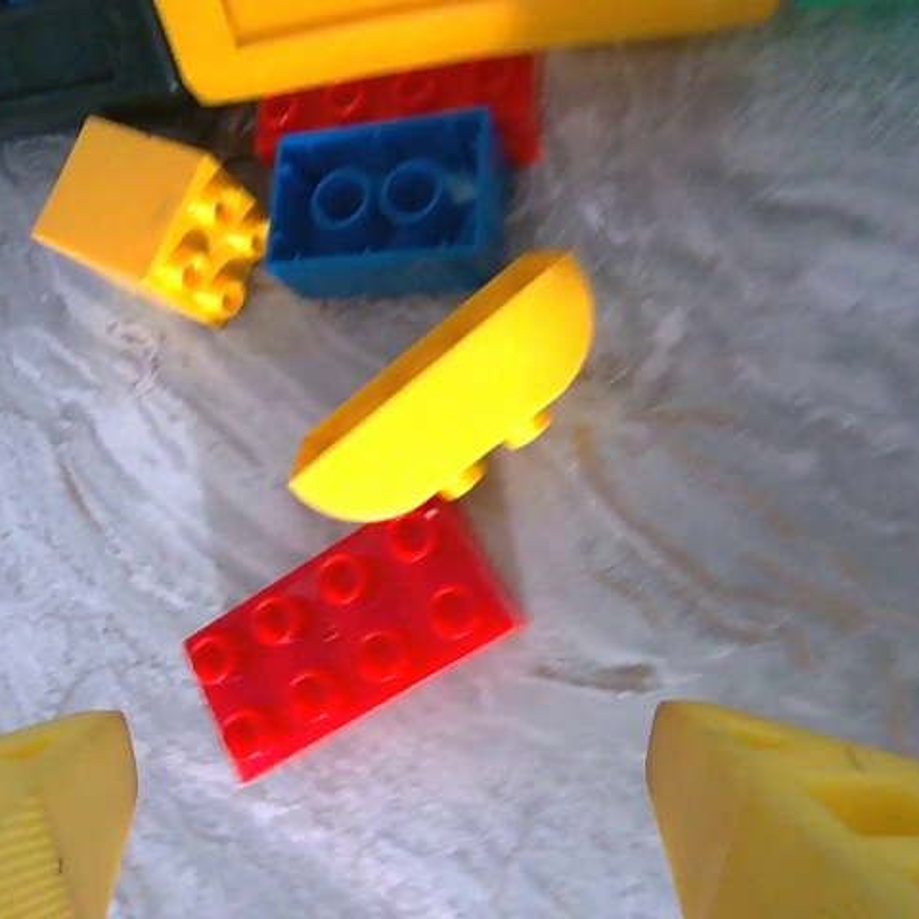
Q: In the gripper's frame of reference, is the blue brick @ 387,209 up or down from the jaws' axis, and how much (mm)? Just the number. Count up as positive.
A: +53
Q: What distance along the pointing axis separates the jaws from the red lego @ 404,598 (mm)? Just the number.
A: 47
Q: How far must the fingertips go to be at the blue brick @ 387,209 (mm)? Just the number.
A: 107
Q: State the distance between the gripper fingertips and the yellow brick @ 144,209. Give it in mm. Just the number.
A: 128
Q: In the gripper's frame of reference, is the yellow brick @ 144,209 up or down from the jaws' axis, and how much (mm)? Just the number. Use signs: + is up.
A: +52
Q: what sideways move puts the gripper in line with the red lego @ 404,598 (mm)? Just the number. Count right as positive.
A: +3
